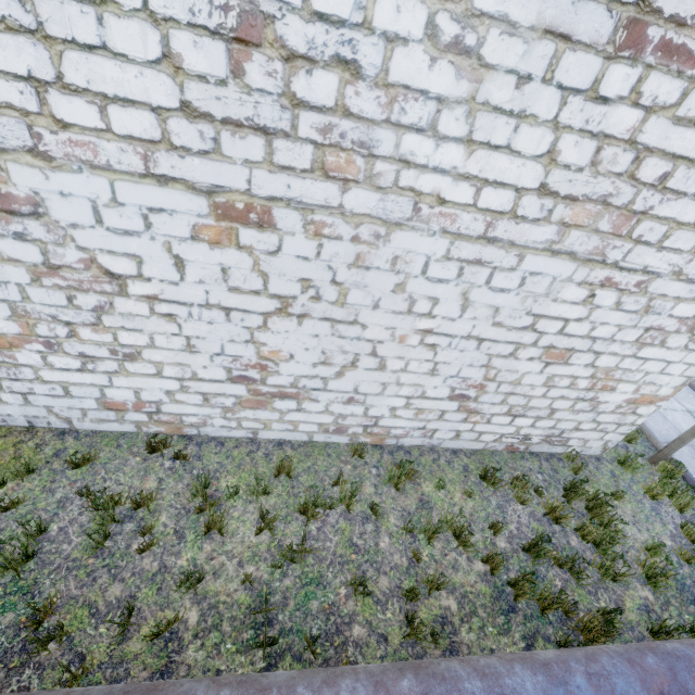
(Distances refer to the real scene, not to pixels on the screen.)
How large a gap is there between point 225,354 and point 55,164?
231 centimetres

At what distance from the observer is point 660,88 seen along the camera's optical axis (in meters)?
2.84

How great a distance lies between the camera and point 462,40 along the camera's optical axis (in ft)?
8.32

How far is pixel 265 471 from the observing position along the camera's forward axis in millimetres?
5059

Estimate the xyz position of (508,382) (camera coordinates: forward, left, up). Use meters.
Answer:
(5.09, -2.36, -0.52)

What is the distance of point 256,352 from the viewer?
4301mm

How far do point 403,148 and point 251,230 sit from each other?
1.55 m

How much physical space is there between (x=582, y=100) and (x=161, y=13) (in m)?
3.21

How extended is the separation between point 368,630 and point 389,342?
3.28 meters

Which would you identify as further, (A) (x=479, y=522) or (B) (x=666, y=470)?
(B) (x=666, y=470)

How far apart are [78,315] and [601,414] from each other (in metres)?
7.58

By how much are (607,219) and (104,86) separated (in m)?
4.58

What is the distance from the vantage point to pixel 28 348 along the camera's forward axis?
3975mm

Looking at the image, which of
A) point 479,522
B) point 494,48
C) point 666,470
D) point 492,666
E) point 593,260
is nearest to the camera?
point 494,48

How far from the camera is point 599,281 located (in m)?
4.04

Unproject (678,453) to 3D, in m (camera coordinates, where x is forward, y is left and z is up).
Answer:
(7.26, -6.91, -2.21)

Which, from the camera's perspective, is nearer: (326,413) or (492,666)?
(492,666)

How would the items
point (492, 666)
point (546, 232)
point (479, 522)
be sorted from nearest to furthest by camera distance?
point (492, 666) < point (546, 232) < point (479, 522)

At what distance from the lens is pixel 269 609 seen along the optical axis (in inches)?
148

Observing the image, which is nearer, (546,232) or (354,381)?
(546,232)

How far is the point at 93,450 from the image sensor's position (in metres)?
4.78

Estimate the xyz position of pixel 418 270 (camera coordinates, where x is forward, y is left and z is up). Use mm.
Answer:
(3748, -767, 826)

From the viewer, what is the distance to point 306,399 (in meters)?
4.95
